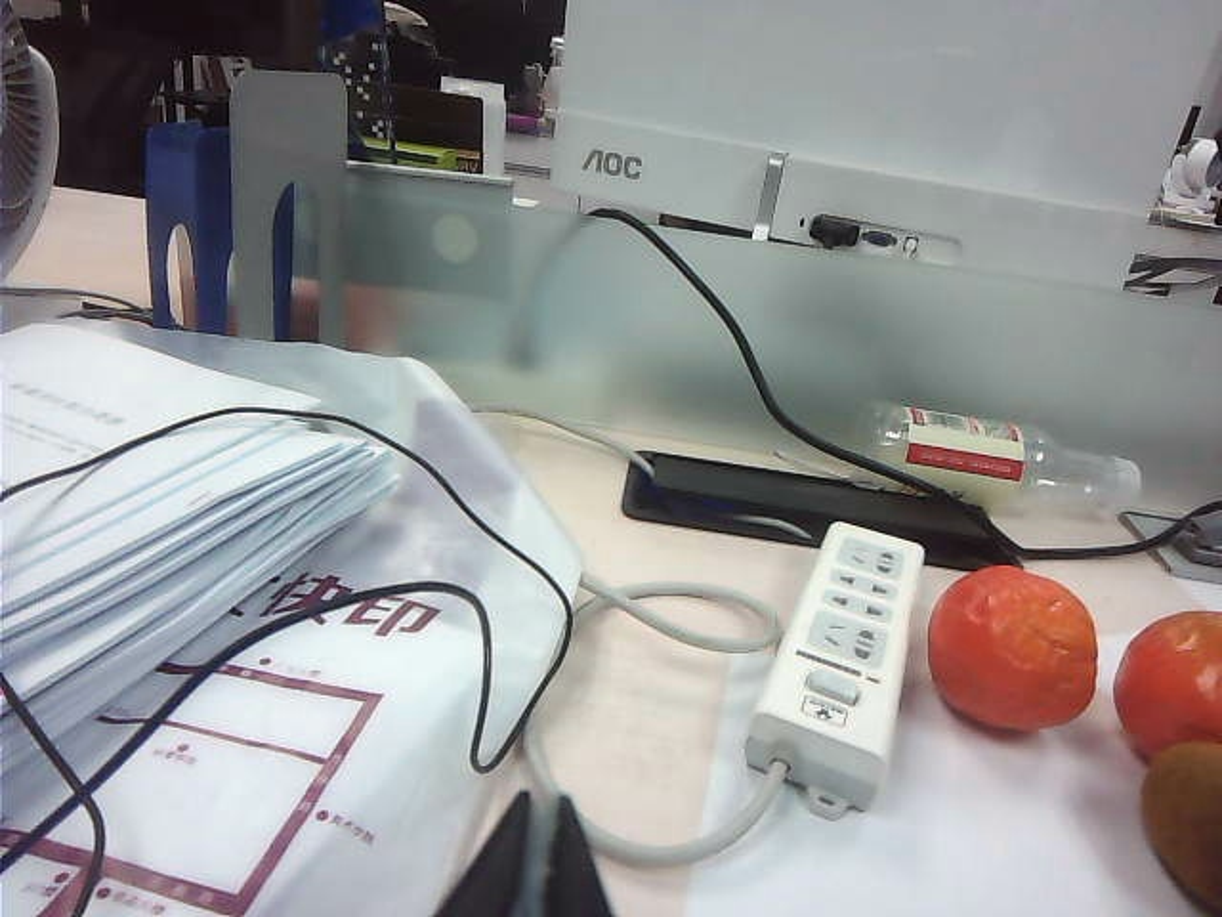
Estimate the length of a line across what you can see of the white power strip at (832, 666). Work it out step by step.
Physical size ≈ 5.5 cm
Endpoints: (777, 652), (903, 686)
Size in pixels = √((903 - 777)² + (686 - 652)²) = 131 px
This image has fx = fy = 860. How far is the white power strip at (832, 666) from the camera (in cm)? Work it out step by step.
Distance from the camera = focal length × physical size / size in pixels = 860 × 5.5 / 131 = 36.1 cm
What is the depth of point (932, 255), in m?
0.758
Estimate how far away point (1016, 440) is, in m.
0.617
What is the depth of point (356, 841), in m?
0.280
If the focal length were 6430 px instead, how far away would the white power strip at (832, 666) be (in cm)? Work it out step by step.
Distance from the camera = focal length × physical size / size in pixels = 6430 × 5.5 / 131 = 270.0 cm
